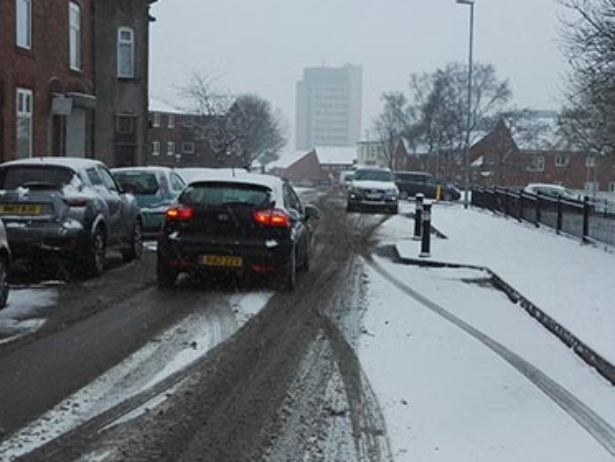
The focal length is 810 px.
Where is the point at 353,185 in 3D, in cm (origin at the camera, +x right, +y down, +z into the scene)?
(176, -173, 3052)

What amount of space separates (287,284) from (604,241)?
8.36m

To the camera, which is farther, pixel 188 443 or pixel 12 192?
pixel 12 192

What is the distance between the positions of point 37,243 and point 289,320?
4.13m

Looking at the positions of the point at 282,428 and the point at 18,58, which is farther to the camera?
the point at 18,58

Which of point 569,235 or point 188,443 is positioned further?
point 569,235

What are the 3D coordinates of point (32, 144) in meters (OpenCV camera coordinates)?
(-7.11, -2.25, 21.14)

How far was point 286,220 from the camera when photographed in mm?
10746

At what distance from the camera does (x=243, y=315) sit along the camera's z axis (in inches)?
368

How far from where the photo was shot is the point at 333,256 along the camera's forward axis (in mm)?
15603

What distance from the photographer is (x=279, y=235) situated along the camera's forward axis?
35.0 feet

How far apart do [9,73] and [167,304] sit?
38.3 ft

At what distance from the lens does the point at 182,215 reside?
10.7m

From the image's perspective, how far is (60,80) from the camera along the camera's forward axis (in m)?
23.3

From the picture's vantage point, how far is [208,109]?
50078 millimetres

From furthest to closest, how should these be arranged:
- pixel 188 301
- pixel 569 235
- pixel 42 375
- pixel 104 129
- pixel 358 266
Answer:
pixel 104 129 → pixel 569 235 → pixel 358 266 → pixel 188 301 → pixel 42 375

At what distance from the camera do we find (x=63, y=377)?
261 inches

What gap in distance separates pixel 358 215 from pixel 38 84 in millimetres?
11847

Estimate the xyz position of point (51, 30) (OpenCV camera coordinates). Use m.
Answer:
(-7.09, -5.57, 22.58)

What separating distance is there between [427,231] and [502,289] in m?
3.31

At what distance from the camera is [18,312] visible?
9.34 meters

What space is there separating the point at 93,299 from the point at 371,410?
5.46m

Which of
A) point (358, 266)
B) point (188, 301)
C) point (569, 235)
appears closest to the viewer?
point (188, 301)
